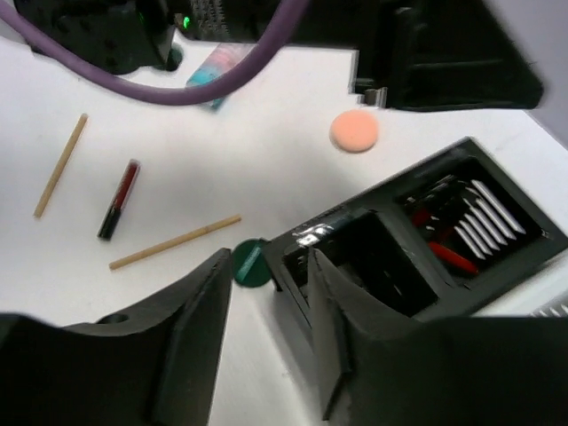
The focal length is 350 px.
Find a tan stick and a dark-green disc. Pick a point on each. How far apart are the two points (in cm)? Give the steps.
Tan stick: pixel (74, 138), depth: about 45.8 cm
Dark-green disc: pixel (251, 272), depth: about 36.6 cm
Difference in the image plane: about 29.5 cm
Depth difference = 45.8 - 36.6 = 9.2 cm
Straight-line distance = sqrt(difference in the image plane^2 + depth difference^2) = sqrt(29.5^2 + 9.2^2) = 30.9 cm
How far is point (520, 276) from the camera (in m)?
0.23
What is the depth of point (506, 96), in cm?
18.4
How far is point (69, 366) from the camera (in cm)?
4.2
